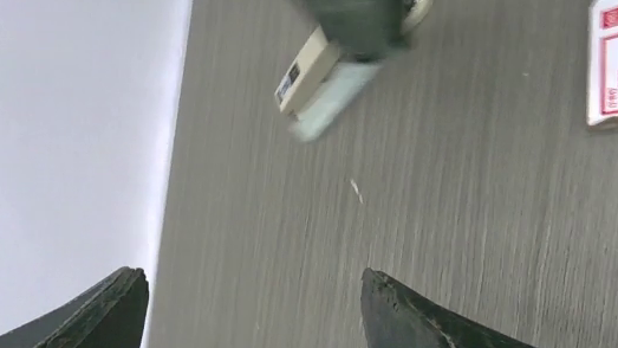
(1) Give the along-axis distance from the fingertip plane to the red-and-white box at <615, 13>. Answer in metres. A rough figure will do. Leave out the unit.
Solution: 0.16
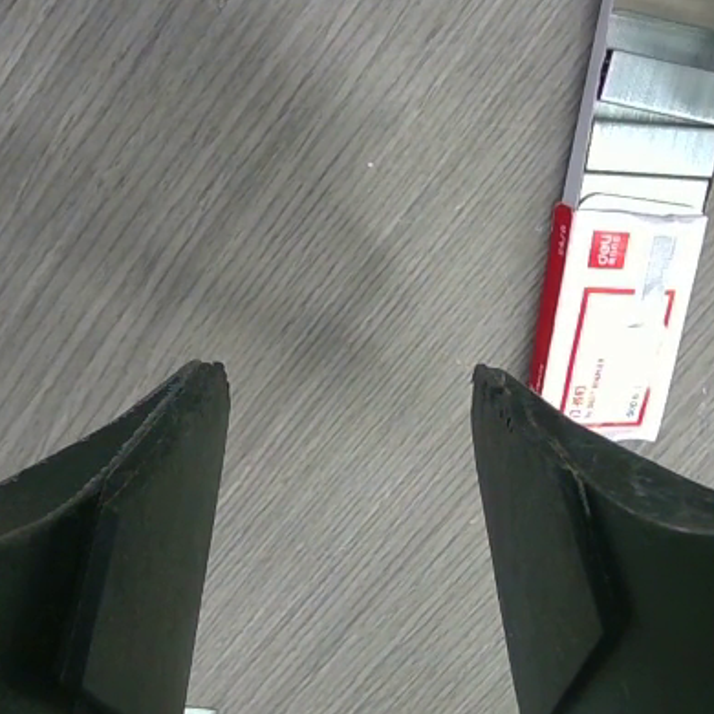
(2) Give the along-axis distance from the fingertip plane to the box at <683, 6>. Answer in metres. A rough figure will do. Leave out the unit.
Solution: 0.08
